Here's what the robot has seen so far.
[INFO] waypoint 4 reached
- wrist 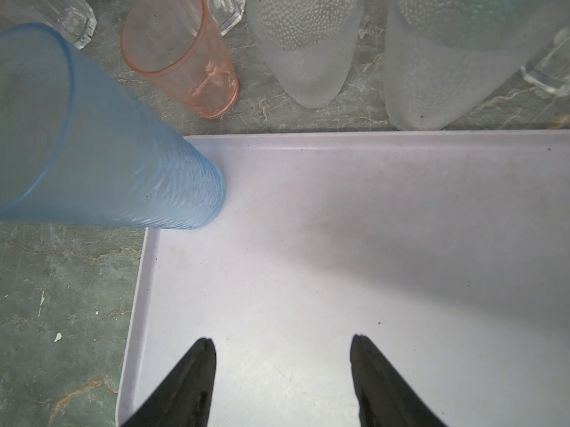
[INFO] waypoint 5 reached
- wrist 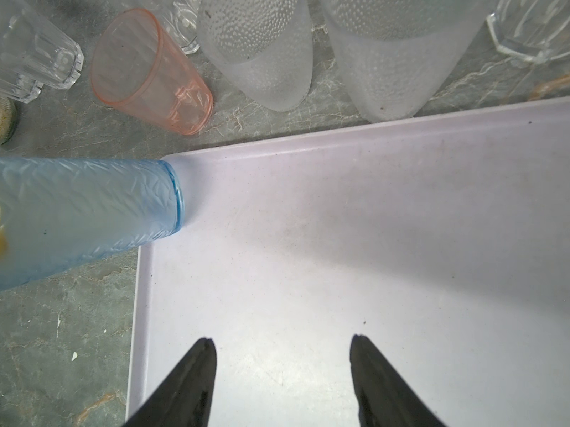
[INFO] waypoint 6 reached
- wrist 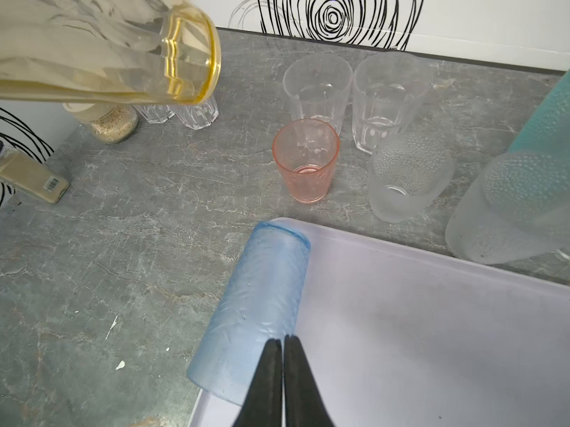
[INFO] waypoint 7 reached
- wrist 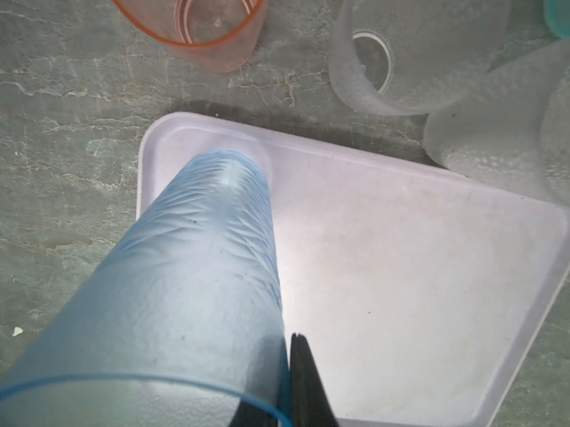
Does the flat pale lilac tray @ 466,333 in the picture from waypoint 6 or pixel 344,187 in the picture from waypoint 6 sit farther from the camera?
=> pixel 344,187 in the picture from waypoint 6
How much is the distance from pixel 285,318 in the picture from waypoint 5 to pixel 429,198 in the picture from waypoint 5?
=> 13.9 cm
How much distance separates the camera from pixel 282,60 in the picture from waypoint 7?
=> 17.6 cm
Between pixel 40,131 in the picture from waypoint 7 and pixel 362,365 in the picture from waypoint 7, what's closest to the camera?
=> pixel 40,131 in the picture from waypoint 7
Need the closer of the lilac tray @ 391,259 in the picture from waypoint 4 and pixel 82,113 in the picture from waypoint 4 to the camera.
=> pixel 82,113 in the picture from waypoint 4
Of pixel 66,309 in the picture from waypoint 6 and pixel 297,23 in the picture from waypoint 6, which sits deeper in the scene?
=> pixel 297,23 in the picture from waypoint 6
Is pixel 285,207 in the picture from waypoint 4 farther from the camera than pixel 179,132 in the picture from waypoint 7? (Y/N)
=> Y
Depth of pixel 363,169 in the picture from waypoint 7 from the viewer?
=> 19.7 cm
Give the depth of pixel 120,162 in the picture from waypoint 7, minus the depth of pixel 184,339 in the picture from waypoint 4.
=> -3.2 cm
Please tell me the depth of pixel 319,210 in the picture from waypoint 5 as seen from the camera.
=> 19.6 cm
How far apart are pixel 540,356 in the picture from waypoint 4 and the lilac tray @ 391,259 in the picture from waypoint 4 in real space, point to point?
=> 10.2 cm
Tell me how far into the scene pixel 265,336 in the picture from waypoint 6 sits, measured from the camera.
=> 18.2 cm
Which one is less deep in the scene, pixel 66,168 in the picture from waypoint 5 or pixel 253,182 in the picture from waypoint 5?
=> pixel 66,168 in the picture from waypoint 5
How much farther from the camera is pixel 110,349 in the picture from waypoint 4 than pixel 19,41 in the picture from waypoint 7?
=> 7.5 cm
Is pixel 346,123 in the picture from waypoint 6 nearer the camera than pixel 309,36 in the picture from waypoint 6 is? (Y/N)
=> Y
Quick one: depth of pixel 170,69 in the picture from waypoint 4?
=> 17.3 cm
